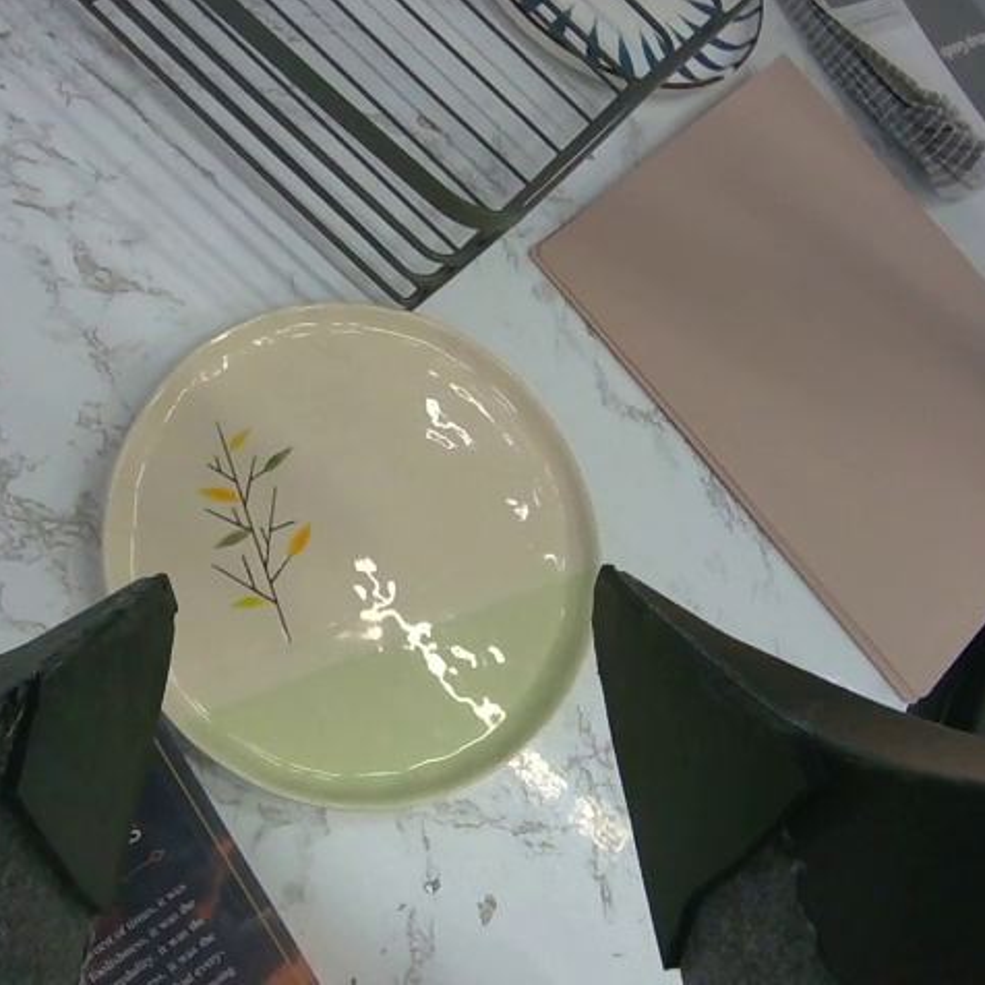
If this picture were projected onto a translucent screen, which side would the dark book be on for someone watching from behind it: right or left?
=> right
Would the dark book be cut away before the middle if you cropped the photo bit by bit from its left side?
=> yes
